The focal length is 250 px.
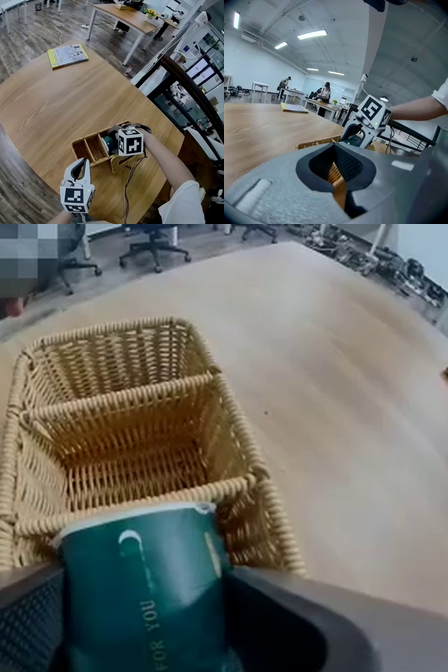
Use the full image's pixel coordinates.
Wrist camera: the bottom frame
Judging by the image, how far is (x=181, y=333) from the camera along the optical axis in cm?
17.1

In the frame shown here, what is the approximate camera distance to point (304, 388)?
11.25 inches

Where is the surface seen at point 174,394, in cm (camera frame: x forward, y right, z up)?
(14.2, -2.8, 3.2)

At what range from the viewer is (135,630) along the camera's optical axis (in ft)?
0.221

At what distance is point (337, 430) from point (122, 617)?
260 millimetres

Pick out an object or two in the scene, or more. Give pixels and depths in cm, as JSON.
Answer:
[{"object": "wicker holder", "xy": [14, 465], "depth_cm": 9.4}, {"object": "dark green tissue pack", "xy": [141, 659], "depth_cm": 6.5}]

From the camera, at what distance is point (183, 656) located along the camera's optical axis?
0.069m

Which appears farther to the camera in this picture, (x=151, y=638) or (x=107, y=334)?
(x=107, y=334)

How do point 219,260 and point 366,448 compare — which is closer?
point 366,448

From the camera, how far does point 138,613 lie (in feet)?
0.227

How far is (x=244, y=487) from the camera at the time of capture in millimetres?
117

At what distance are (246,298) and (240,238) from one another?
3.372 m

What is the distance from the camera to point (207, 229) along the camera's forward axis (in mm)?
2730

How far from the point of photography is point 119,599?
0.227ft

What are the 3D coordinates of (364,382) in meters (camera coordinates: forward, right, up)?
(0.318, 0.188, 0.083)

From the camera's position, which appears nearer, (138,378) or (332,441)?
(138,378)

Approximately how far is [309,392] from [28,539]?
0.292 metres

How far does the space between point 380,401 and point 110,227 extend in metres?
3.686
